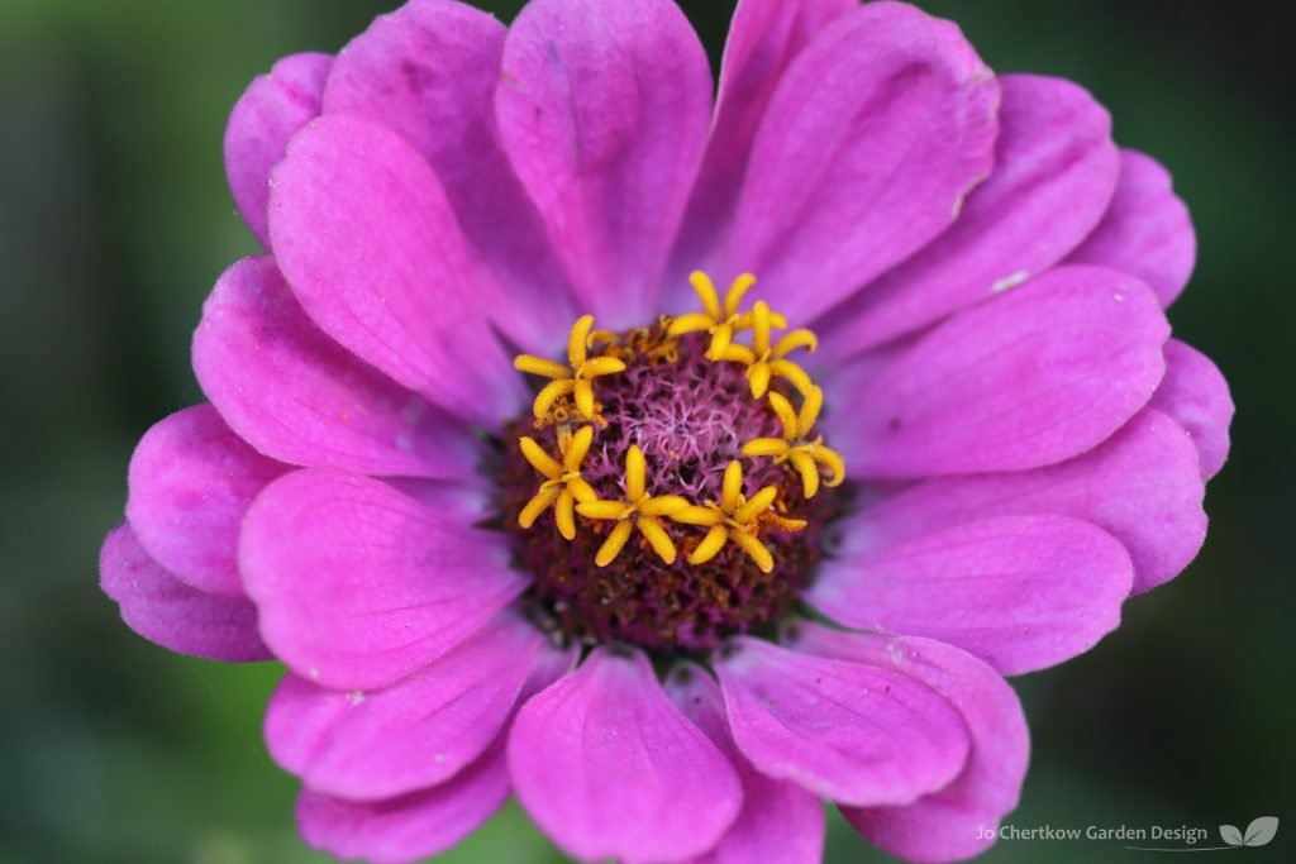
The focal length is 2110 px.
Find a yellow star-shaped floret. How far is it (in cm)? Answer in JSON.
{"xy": [735, 521], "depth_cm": 11.7}
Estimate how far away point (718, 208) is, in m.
0.130
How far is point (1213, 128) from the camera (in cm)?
16.0
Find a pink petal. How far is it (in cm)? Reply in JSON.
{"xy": [1081, 488], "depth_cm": 11.7}
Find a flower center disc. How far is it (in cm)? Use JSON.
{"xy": [682, 464], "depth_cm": 12.0}
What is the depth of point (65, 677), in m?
0.145
